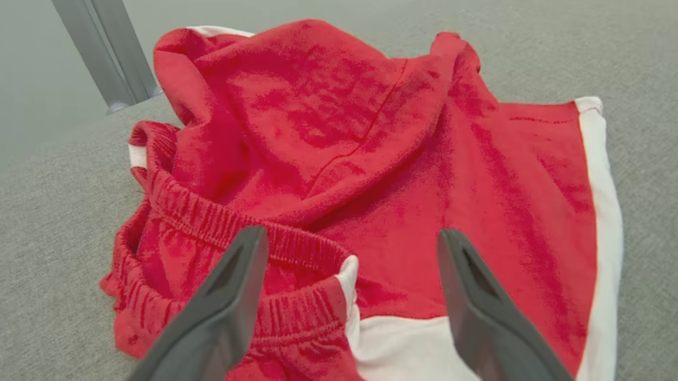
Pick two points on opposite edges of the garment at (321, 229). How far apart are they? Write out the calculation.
True size ≈ 22.1 cm
Edge pixels: (135, 212), (623, 257)
Size in pixels = √((623 − 135)² + (257 − 212)²) = 490 px
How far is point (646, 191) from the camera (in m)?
0.223
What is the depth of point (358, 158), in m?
0.206
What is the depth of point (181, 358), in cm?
6.8
